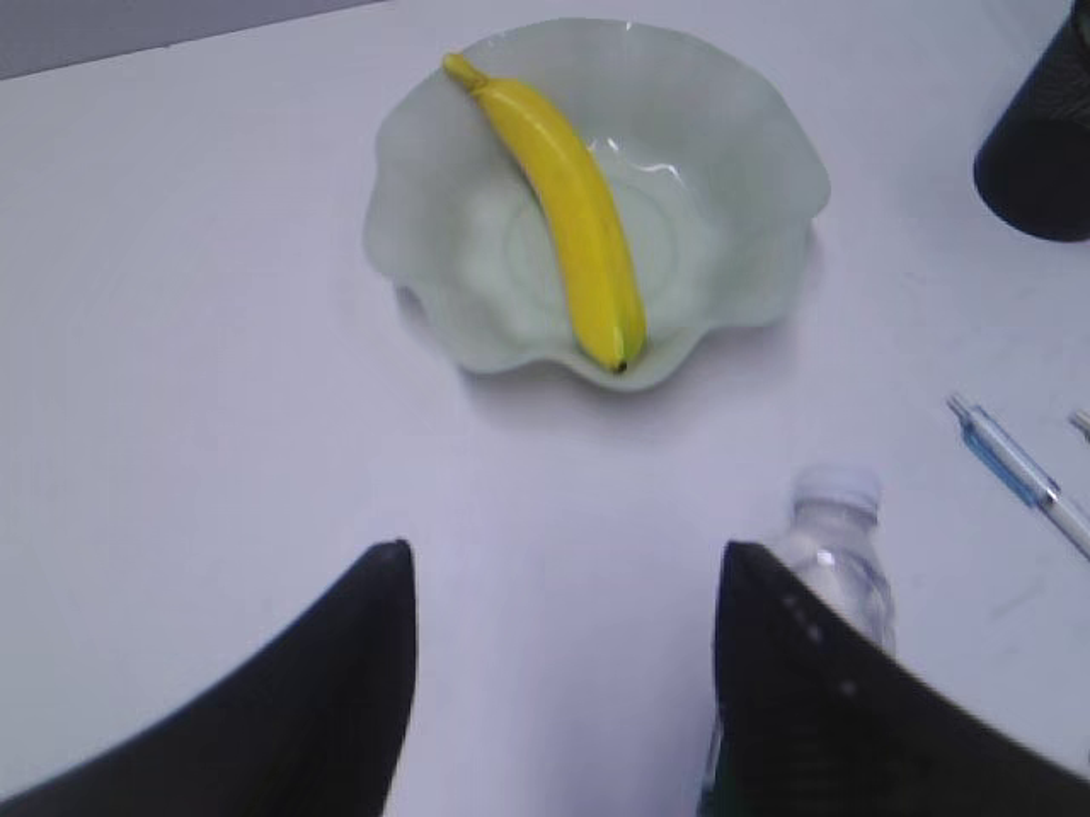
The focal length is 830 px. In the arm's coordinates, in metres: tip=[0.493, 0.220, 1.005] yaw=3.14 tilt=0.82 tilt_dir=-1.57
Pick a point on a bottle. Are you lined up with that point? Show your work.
Bottle: at (1031, 169)
Going straight down, the gripper lands at: (553, 726)
Offset right in the picture ~ 0.230 m
Offset up in the picture ~ 0.250 m
Picture right, in the arm's axes = (cos(yaw), sin(yaw)) = (cos(3.14), sin(3.14)) = (-1.000, 0.002)
Picture up, in the arm's axes = (-sin(yaw), cos(yaw)) = (-0.002, -1.000)
Move = offset right * picture right + offset up * picture up = 0.230 * (-1.000, 0.002) + 0.250 * (-0.002, -1.000) = (-0.231, -0.250) m
Target = tip + move = (0.493, 0.220) + (-0.231, -0.250) = (0.262, -0.030) m
Distance to move = sqrt((-0.231)**2 + (-0.250)**2) = 0.340 m
Lined up (within 0.02 m)? 0.340 >= 0.02, so no
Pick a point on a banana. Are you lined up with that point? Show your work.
Banana: at (562, 171)
Going straight down, the gripper lands at: (553, 726)
Offset right in the picture ~ 0.004 m
Offset up in the picture ~ 0.245 m
Picture right, in the arm's axes = (cos(yaw), sin(yaw)) = (cos(3.14), sin(3.14)) = (-1.000, 0.002)
Picture up, in the arm's axes = (-sin(yaw), cos(yaw)) = (-0.002, -1.000)
Move = offset right * picture right + offset up * picture up = 0.004 * (-1.000, 0.002) + 0.245 * (-0.002, -1.000) = (-0.004, -0.245) m
Target = tip + move = (0.493, 0.220) + (-0.004, -0.245) = (0.489, -0.025) m
Distance to move = sqrt((-0.004)**2 + (-0.245)**2) = 0.245 m
Lined up (within 0.02 m)? 0.245 >= 0.02, so no
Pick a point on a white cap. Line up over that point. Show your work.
White cap: at (849, 485)
Going straight down, the gripper lands at: (553, 726)
Offset right in the picture ~ 0.129 m
Offset up in the picture ~ 0.098 m
Picture right, in the arm's axes = (cos(yaw), sin(yaw)) = (cos(3.14), sin(3.14)) = (-1.000, 0.002)
Picture up, in the arm's axes = (-sin(yaw), cos(yaw)) = (-0.002, -1.000)
Move = offset right * picture right + offset up * picture up = 0.129 * (-1.000, 0.002) + 0.098 * (-0.002, -1.000) = (-0.129, -0.098) m
Target = tip + move = (0.493, 0.220) + (-0.129, -0.098) = (0.364, 0.122) m
Distance to move = sqrt((-0.129)**2 + (-0.098)**2) = 0.162 m
Lined up before the move (within 0.02 m)? 0.162 >= 0.02, so no
